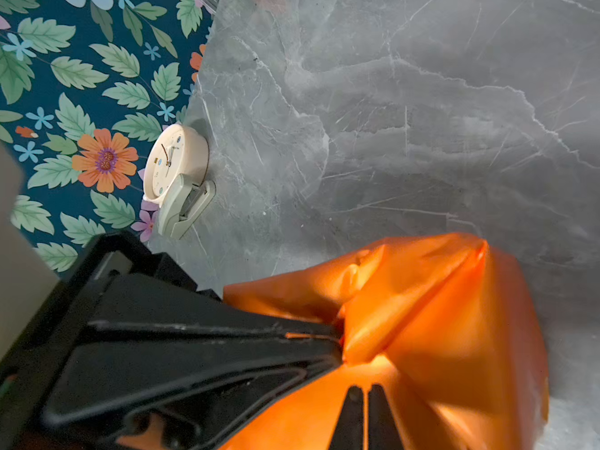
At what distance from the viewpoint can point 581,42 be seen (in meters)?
0.186

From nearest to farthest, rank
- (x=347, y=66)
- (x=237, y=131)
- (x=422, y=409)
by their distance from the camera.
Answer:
(x=422, y=409), (x=347, y=66), (x=237, y=131)

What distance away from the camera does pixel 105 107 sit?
0.636m

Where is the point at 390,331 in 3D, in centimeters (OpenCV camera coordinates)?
(3.2, 3.5, 10.0)

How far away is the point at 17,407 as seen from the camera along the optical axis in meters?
0.099

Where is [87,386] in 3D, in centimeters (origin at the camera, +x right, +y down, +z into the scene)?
(-5.9, 4.4, 9.9)

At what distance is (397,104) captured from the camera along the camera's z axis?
0.950 feet

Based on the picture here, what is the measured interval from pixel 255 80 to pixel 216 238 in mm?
233

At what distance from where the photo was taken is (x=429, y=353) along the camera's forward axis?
3.59 inches

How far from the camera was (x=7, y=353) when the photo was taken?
11.1cm

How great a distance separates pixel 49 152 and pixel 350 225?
0.563 m

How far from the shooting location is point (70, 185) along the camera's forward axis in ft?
2.027

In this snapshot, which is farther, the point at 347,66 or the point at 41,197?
the point at 41,197

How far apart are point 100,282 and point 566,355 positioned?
24.0cm

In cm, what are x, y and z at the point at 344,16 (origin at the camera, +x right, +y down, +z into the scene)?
(5.8, -24.3, 37.8)

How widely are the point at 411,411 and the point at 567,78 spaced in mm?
243

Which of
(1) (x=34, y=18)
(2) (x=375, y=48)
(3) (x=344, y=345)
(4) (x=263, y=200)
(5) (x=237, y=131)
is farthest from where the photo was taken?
(1) (x=34, y=18)

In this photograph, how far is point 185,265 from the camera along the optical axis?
50.0 cm

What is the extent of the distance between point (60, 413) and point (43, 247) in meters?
0.625

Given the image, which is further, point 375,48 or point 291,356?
point 375,48

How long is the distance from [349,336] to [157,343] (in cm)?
6.3

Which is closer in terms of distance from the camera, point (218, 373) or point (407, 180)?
point (218, 373)

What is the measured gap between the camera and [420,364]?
0.092m
